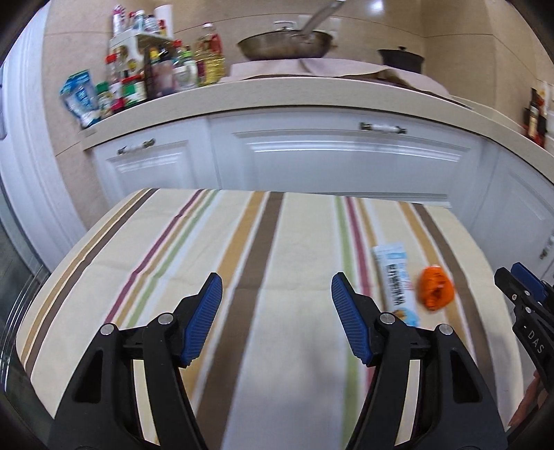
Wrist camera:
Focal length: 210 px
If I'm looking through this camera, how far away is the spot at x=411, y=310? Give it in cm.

16.5 cm

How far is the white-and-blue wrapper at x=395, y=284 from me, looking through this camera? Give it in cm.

20.0 cm

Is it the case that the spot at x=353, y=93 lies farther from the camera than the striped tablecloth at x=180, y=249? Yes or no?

yes

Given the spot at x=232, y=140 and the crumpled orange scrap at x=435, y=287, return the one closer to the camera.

the crumpled orange scrap at x=435, y=287

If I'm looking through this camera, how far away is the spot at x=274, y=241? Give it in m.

0.302 m

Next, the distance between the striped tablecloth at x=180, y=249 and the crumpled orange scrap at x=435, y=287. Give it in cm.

33.9 cm

